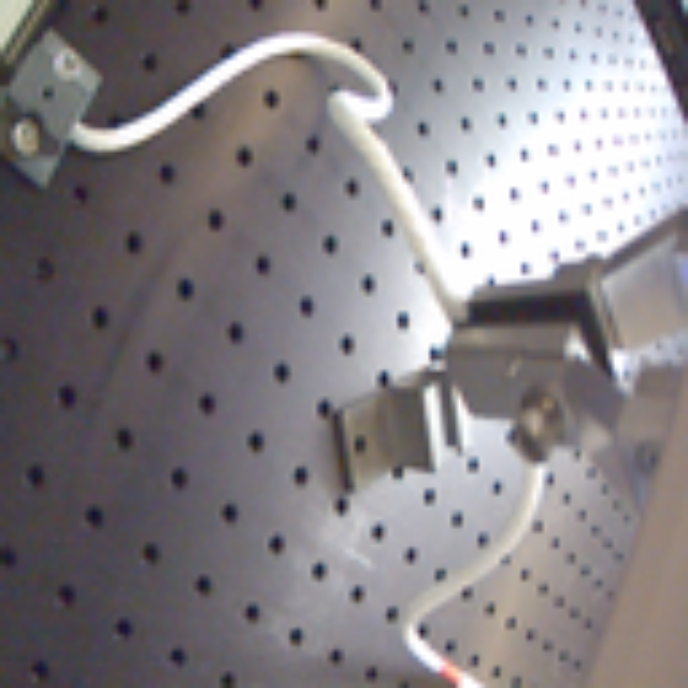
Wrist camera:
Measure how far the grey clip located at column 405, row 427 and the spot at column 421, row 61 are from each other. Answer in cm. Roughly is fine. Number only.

14

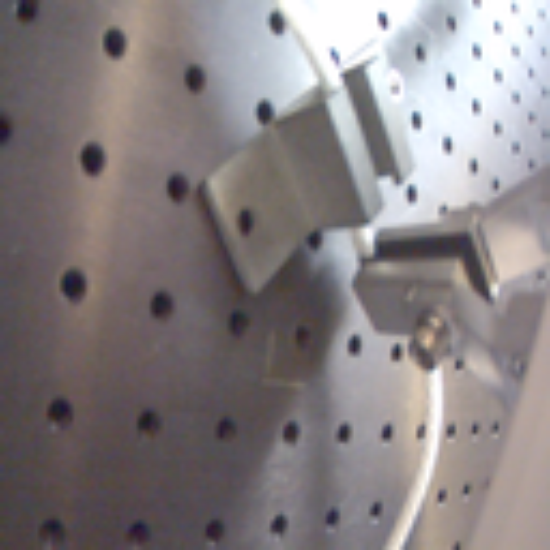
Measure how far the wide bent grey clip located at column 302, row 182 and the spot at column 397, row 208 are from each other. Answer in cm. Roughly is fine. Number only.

5

